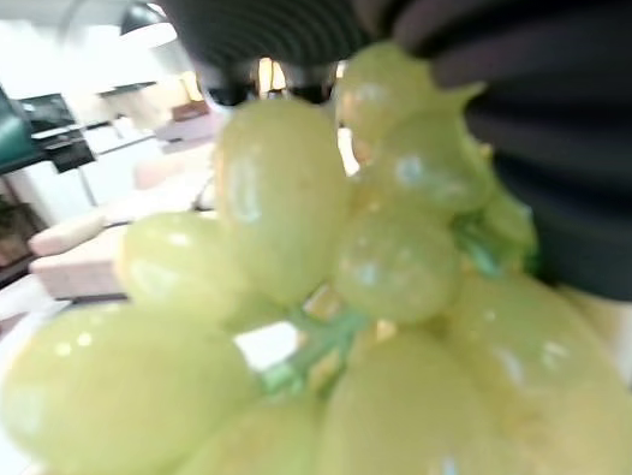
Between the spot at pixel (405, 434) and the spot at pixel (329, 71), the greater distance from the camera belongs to the spot at pixel (329, 71).
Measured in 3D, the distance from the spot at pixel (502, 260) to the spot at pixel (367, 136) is 1.4 in.
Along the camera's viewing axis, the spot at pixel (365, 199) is 2.5 in out.
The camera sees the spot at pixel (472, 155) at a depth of 2.4 in.
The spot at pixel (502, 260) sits 2.4 in from the camera.
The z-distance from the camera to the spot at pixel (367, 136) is 2.9 in.
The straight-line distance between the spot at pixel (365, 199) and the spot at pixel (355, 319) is 0.8 in.
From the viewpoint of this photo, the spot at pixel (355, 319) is 2.5 in away.
